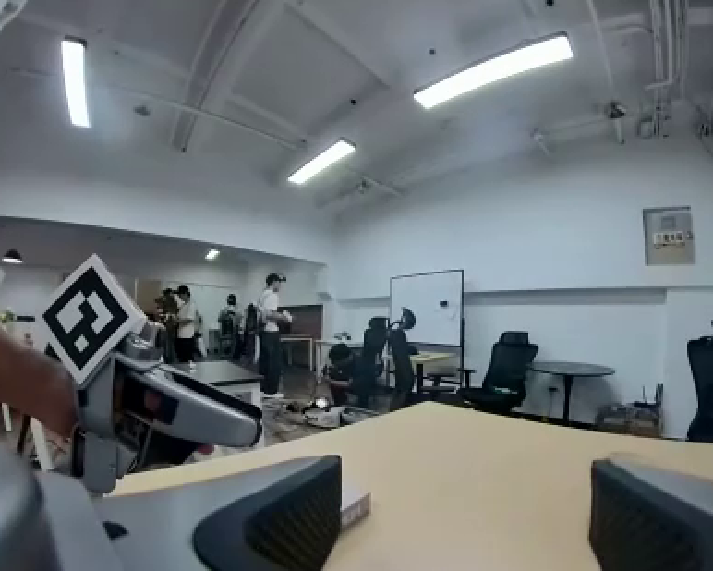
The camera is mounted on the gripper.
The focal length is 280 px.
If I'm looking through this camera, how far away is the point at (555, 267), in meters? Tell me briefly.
Depth: 2.25 m.
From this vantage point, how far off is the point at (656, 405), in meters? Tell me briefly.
1.23 m from the camera.
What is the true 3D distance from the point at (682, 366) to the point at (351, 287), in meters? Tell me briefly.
Roughly 4.60 m.
